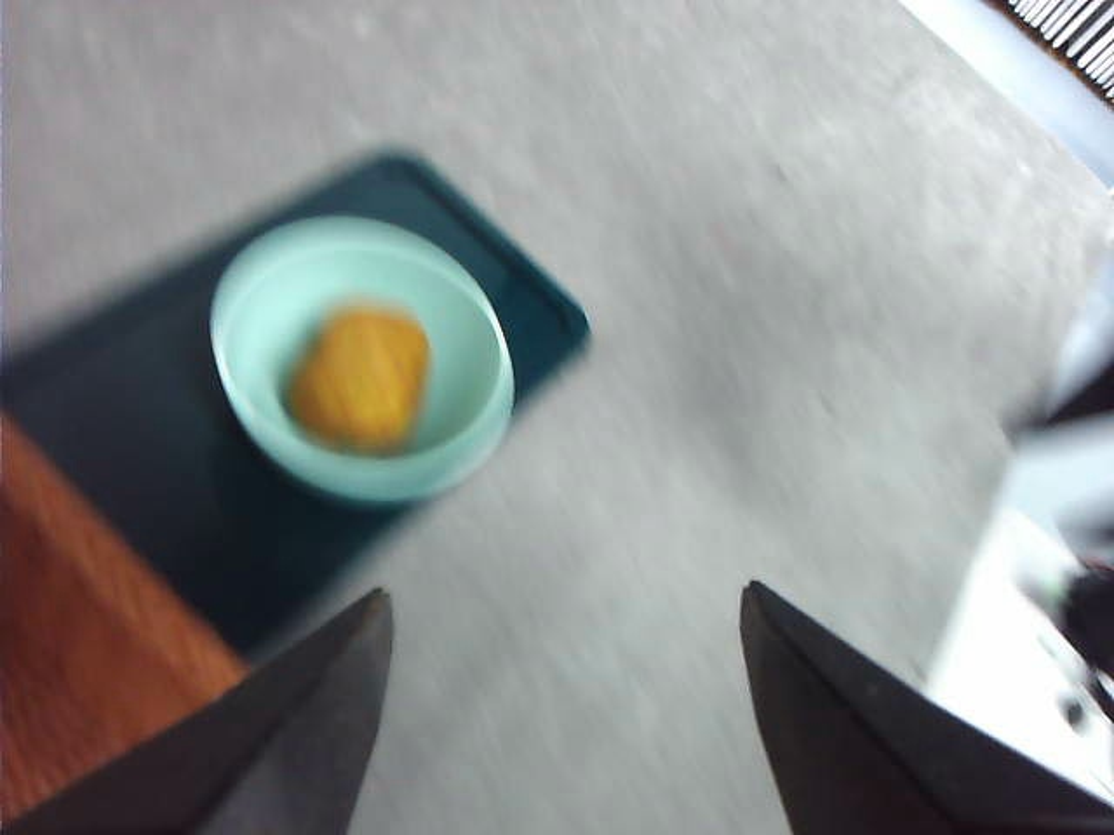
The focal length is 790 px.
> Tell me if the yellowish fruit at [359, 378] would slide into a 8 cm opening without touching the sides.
Yes
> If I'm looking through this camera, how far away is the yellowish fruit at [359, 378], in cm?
About 35 cm
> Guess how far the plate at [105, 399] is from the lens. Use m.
About 0.34 m
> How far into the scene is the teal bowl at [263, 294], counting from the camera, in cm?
About 35 cm
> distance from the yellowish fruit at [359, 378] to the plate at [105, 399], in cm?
About 11 cm
